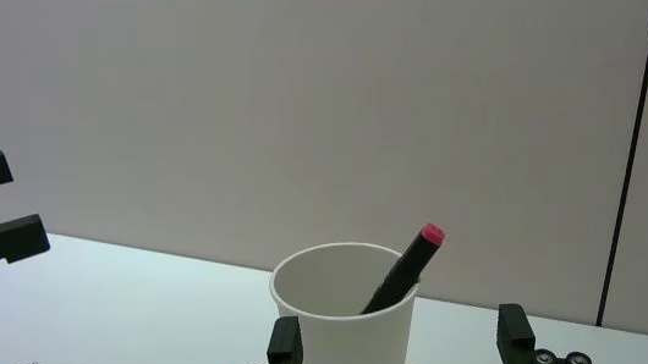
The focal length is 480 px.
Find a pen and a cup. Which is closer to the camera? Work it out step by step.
Pen: pixel (404, 275), depth: about 26.7 cm
Cup: pixel (322, 285), depth: about 31.4 cm
Depths: 26.7 < 31.4
Closer: pen
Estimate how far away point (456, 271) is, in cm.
43.5
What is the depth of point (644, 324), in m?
0.399
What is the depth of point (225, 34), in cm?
41.7
